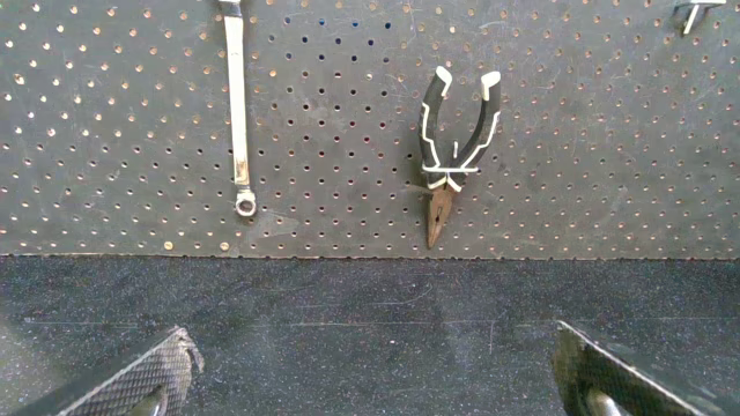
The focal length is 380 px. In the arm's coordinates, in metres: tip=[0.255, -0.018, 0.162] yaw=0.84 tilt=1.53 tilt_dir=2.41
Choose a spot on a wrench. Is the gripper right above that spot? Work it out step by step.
Wrench: pixel (239, 177)
Spot straight below the gripper: below the picture
Offset right in the picture ~ -0.112 m
Offset up in the picture ~ 0.212 m
Picture right, in the arm's axes = (cos(yaw), sin(yaw)) = (cos(0.84), sin(0.84)) = (0.667, 0.745)
Picture up, in the arm's axes = (-sin(yaw), cos(yaw)) = (-0.745, 0.667)
Move = offset right * picture right + offset up * picture up = -0.112 * (0.667, 0.745) + 0.212 * (-0.745, 0.667) = (-0.233, 0.058) m
Goal = tip + move = (0.255, -0.018) + (-0.233, 0.058) = (0.022, 0.040) m
Length of the move = sqrt((-0.233)**2 + 0.058**2) = 0.240 m
Lined up (within 0.02 m)? 0.240 >= 0.02, so no
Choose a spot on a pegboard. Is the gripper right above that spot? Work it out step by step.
Pegboard: pixel (605, 180)
Spot straight below the gripper: below the picture
Offset right in the picture ~ 0.216 m
Offset up in the picture ~ 0.268 m
Picture right, in the arm's axes = (cos(yaw), sin(yaw)) = (cos(0.84), sin(0.84)) = (0.667, 0.745)
Picture up, in the arm's axes = (-sin(yaw), cos(yaw)) = (-0.745, 0.667)
Move = offset right * picture right + offset up * picture up = 0.216 * (0.667, 0.745) + 0.268 * (-0.745, 0.667) = (-0.056, 0.340) m
Goal = tip + move = (0.255, -0.018) + (-0.056, 0.340) = (0.199, 0.322) m
Length of the move = sqrt((-0.056)**2 + 0.340**2) = 0.345 m
Lined up (within 0.02 m)? 0.345 >= 0.02, so no
